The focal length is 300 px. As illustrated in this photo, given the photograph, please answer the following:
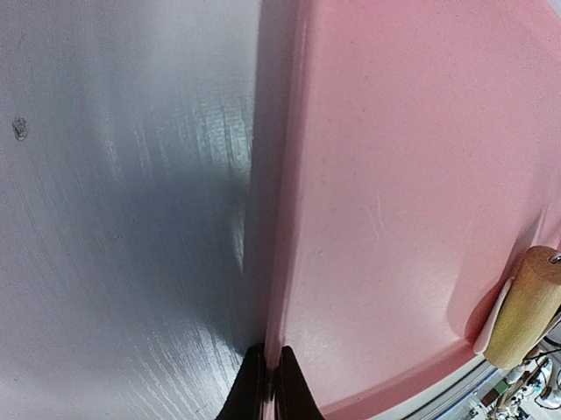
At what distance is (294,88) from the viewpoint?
0.198ft

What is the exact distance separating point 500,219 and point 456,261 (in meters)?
0.04

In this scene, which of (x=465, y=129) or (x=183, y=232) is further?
(x=465, y=129)

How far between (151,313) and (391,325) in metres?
0.10

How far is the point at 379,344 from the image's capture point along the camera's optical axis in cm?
12.4

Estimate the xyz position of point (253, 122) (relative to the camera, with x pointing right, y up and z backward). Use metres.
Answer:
(-0.004, 0.017, -0.060)

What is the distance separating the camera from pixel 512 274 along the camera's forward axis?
0.17 m

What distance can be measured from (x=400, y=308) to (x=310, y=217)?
73mm

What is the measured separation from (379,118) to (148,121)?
0.183ft

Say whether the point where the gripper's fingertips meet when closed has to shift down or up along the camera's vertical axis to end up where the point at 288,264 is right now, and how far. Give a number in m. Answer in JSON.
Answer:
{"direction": "up", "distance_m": 0.035}

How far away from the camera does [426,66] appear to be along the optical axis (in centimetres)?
7.1

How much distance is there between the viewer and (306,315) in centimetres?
9.4

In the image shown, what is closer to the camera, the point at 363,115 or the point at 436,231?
the point at 363,115

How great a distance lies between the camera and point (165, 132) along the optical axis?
0.06 metres

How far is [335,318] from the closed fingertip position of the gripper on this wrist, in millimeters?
25

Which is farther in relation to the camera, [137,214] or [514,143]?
[514,143]

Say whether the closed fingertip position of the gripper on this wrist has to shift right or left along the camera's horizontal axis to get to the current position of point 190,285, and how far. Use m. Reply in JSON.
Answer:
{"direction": "left", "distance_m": 0.022}

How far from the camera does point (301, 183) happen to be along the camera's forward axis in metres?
0.07

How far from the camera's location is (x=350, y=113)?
0.07 meters

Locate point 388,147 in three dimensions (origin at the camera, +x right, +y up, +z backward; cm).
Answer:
(3.2, 1.6, -7.7)

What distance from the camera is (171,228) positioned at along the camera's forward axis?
0.07 meters

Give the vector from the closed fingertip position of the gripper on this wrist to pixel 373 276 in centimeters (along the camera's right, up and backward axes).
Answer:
(3.4, 2.7, -0.4)

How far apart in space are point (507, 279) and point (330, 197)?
0.18 metres

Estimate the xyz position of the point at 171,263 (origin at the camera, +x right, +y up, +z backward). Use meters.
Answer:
(-0.025, -0.014, -0.068)

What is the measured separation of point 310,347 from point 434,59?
0.352 feet
